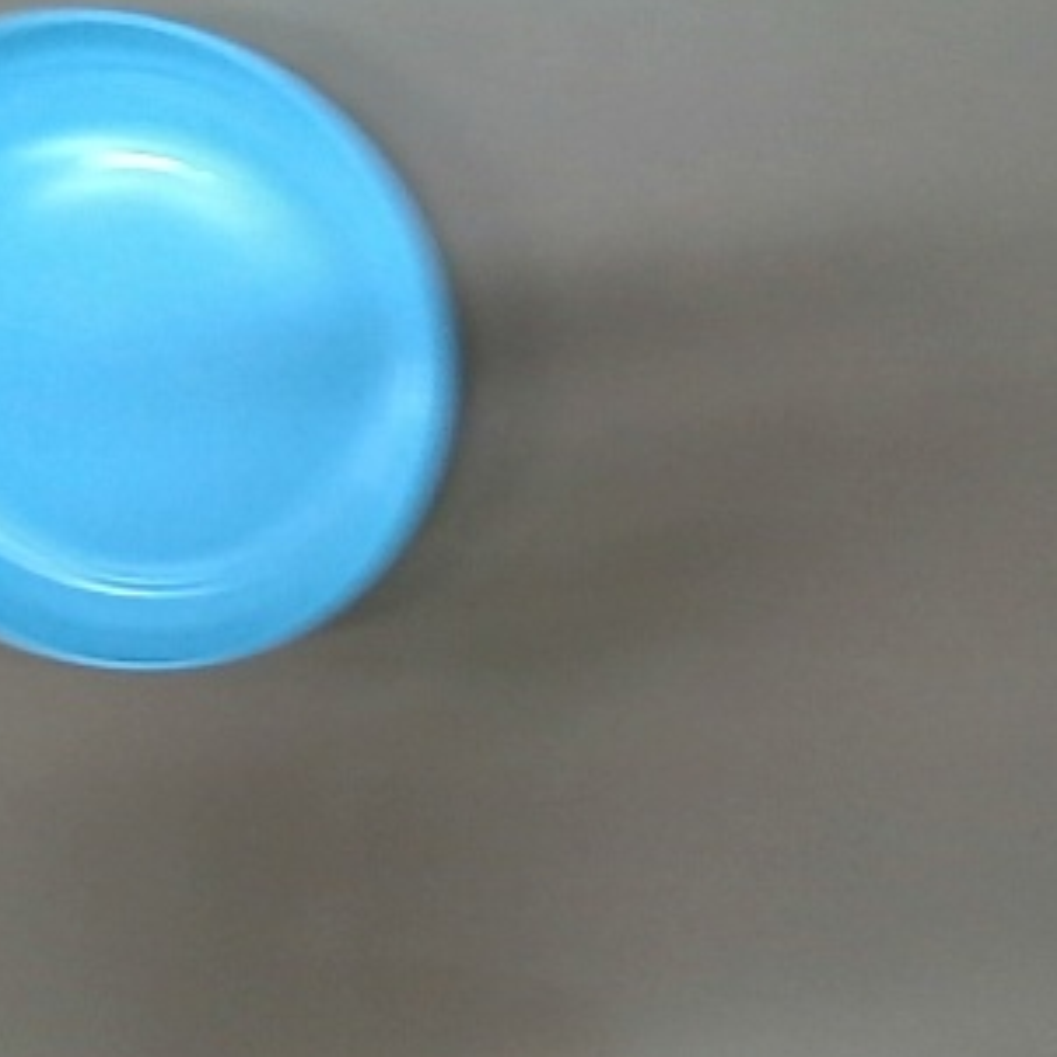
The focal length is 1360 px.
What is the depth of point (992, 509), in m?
0.447
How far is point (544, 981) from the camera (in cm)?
51.2
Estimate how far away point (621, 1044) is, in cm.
52.3
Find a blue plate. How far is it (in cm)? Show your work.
Location: (113, 316)
Endpoints: (113, 15), (113, 663)
Size in pixels = 663 - 15 = 648 px
Actual size ≈ 19.5 cm
Depth = focal length · actual size / size in pixels = 1360 · 19.5 / 648 = 40.9 cm
